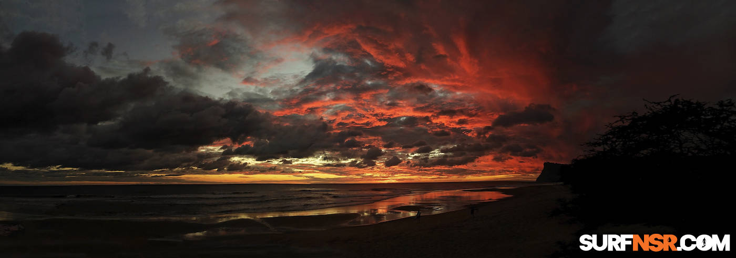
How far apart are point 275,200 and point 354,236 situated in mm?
51565

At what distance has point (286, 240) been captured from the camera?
2355 cm

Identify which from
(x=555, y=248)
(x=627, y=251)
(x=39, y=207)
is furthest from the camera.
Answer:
(x=39, y=207)

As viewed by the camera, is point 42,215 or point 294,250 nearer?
point 294,250

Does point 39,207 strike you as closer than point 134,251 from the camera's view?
No

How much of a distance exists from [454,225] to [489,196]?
52.4 meters

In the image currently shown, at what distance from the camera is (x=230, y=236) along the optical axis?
2619 cm

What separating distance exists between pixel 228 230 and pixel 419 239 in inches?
701

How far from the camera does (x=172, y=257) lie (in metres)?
19.1

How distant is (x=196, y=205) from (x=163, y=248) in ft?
138

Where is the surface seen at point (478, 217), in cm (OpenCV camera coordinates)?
(876, 700, 2686)

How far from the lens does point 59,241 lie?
24.2 m

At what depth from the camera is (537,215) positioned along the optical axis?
23391mm

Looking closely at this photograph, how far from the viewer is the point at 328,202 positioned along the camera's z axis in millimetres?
65688

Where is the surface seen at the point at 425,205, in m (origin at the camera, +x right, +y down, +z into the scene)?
(8.76, 11.75, 51.91)

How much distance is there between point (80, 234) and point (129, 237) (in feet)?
15.6

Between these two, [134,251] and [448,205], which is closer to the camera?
[134,251]

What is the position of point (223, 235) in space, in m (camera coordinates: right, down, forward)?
(-11.62, 8.50, 27.09)

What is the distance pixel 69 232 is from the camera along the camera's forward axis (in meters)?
28.1

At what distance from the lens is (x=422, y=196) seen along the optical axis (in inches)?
3135

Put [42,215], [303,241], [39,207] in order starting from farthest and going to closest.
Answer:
[39,207], [42,215], [303,241]

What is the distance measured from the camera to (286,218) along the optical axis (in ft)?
124

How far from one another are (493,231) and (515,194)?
194 ft
